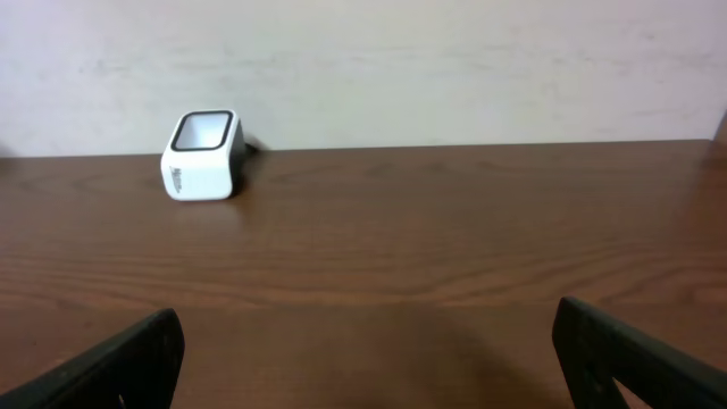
The depth of the spot at pixel 233,150 is 478 millimetres.
The camera's distance to the spot at pixel 461,386 comes out to 256 millimetres.
The offset in depth of the spot at pixel 59,176 relative to the spot at pixel 258,315 is 252 millimetres.
Comparing the spot at pixel 164,389 and the spot at pixel 719,133, the smaller distance from the camera belongs to the spot at pixel 164,389.
The depth at the spot at pixel 507,284 is 338 millimetres.
